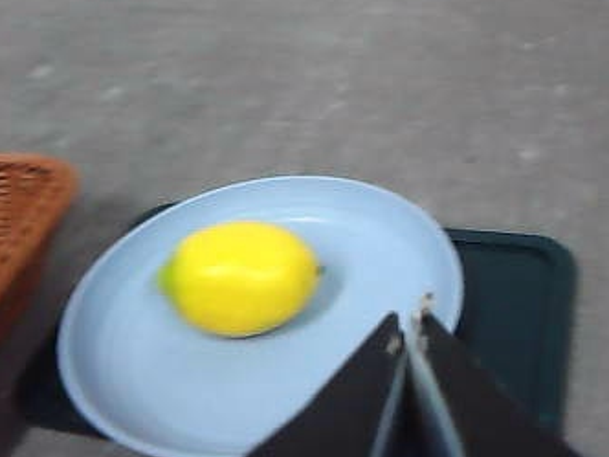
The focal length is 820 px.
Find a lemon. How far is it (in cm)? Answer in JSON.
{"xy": [239, 278], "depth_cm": 39.6}
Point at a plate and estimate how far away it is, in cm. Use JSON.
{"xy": [169, 390], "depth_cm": 39.9}
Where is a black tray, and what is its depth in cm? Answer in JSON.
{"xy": [521, 278], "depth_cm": 45.7}
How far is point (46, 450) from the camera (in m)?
0.392
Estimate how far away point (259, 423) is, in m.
0.383
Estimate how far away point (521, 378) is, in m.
0.402
